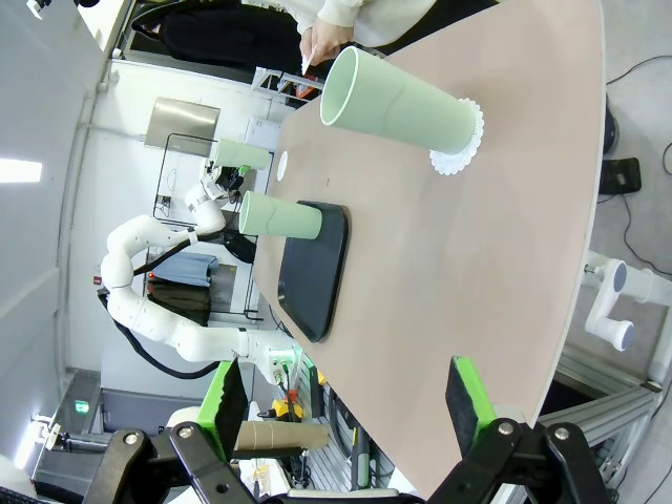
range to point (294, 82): 3447 millimeters
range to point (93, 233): 3893 millimeters
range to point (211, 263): 4484 millimeters
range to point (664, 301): 735 millimeters
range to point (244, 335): 1185 millimeters
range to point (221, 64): 2526 millimeters
